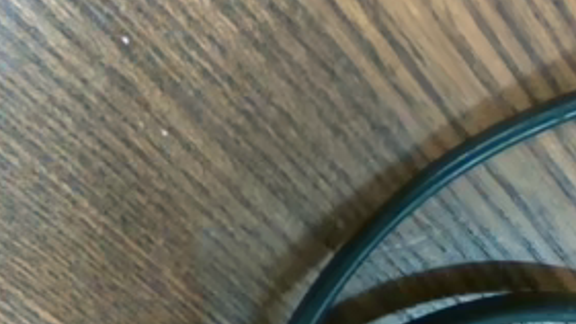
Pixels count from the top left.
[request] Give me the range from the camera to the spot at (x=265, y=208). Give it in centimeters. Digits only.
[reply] 8.4
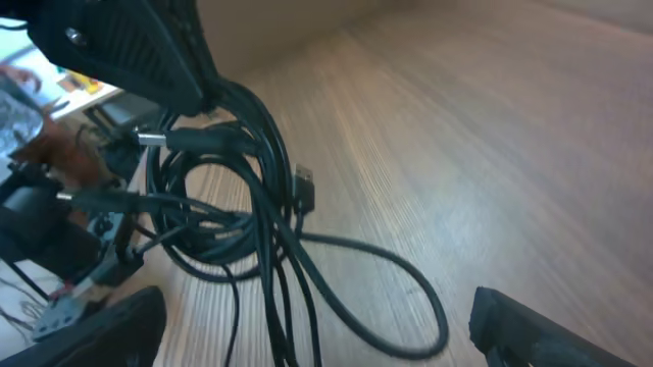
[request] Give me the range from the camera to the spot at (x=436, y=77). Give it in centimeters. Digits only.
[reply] 49.4
